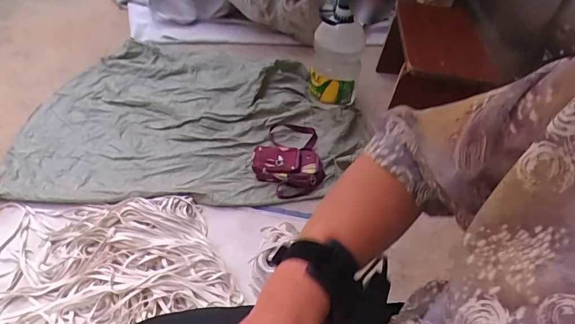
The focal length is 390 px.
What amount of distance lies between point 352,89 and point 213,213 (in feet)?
2.319

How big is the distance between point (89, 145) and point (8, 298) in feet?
1.608

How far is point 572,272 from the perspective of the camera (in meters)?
0.192

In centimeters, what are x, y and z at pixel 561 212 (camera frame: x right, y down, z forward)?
(14.6, 2.7, 20.7)

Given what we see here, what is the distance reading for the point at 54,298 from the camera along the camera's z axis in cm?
79.5

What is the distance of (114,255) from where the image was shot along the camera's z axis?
848mm

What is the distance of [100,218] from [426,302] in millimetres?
807

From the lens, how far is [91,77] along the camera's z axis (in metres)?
1.398

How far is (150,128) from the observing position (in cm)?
122.7

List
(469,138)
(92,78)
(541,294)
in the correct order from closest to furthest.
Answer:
(541,294)
(469,138)
(92,78)

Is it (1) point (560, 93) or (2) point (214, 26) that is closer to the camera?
(1) point (560, 93)

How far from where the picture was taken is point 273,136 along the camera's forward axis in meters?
1.258

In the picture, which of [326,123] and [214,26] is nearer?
[326,123]

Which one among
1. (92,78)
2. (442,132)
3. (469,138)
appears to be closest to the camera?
(469,138)

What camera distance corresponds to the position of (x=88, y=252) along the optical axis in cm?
86.4

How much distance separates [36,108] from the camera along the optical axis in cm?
126.3

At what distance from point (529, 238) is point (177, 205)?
0.852 metres

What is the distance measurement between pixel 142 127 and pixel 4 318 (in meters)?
0.629

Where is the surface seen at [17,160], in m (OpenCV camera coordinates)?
(-0.749, -0.004, 1.074)

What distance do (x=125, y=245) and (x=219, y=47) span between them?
1006mm

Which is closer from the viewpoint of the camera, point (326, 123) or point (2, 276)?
point (2, 276)

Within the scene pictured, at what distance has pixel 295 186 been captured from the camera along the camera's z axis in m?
1.072

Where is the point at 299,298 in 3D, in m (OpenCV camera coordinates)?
(0.008, 0.097, 0.275)
